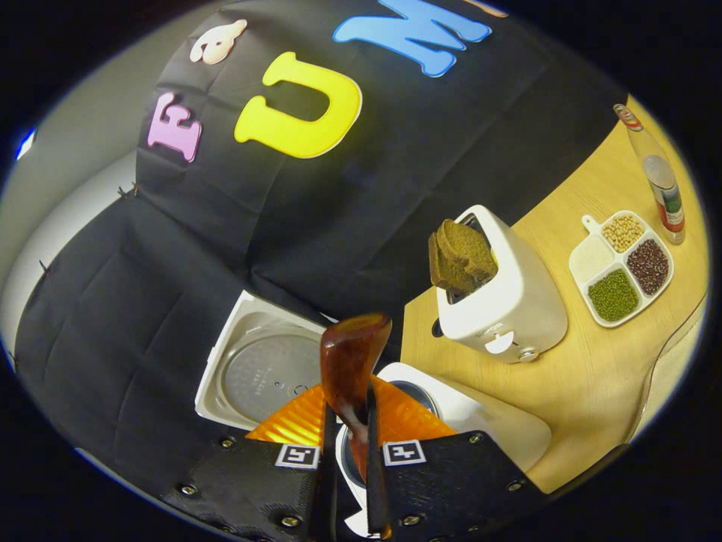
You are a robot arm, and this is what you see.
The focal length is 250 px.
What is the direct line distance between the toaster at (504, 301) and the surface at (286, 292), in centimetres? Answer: Straight line: 79.4 centimetres.
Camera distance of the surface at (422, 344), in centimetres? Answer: 55.2 centimetres from the camera.
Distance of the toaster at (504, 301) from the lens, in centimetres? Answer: Somewhere near 21.1 centimetres.
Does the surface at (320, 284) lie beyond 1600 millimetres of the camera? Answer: No
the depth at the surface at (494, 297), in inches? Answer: 8.8 inches from the camera.
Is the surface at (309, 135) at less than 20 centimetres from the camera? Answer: No
